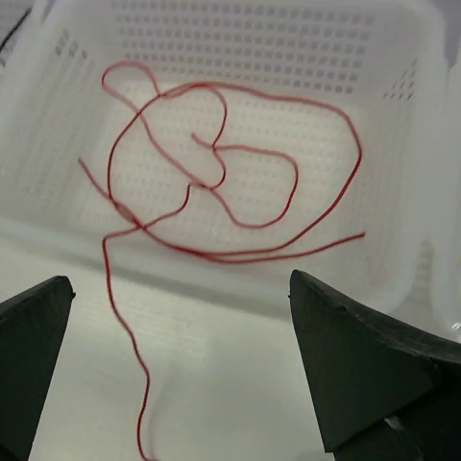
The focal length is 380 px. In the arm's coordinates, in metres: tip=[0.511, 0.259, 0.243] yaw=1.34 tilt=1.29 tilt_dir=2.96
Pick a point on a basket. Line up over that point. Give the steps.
Basket: at (361, 57)
Going straight down, the gripper lands at: (232, 345)
Error right in the picture: about 0.137 m
Error up in the picture: about 0.236 m
Picture right, in the arm's axes = (cos(yaw), sin(yaw)) = (cos(1.34), sin(1.34)) = (0.229, 0.973)
Picture up, in the arm's axes = (-sin(yaw), cos(yaw)) = (-0.973, 0.229)
Move = error right * picture right + error up * picture up = 0.137 * (0.229, 0.973) + 0.236 * (-0.973, 0.229) = (-0.198, 0.187) m
Target = tip + move = (0.511, 0.259) + (-0.198, 0.187) = (0.313, 0.446) m
Length of the move = sqrt((-0.198)^2 + 0.187^2) = 0.272 m
Already lined up (within 0.02 m)? 0.272 >= 0.02, so no
